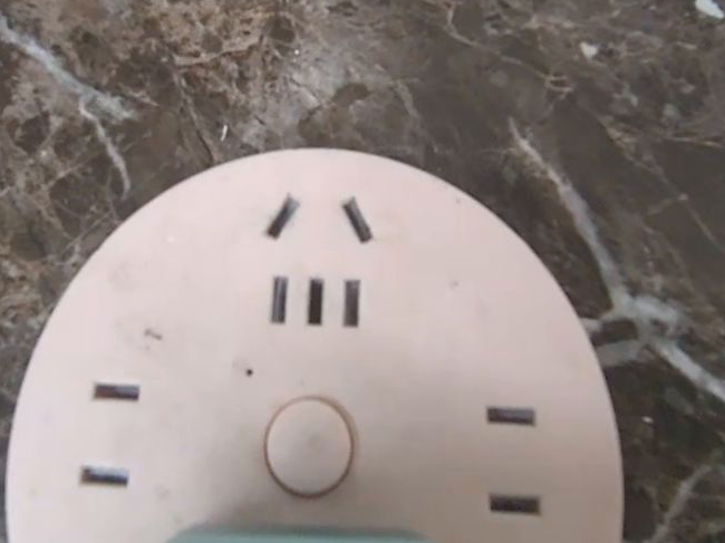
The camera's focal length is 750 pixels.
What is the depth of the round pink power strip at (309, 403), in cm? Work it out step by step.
True size ≈ 9.9 cm
Opposite edges: (20, 393), (612, 414)
Apparent size = √((612 − 20)² + (414 − 393)²) = 592 px
Distance = focal length × true size / apparent size = 750 × 9.9 / 592 = 12.5 cm
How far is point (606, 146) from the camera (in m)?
0.169
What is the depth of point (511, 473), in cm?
12.0
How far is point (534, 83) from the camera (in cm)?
17.6
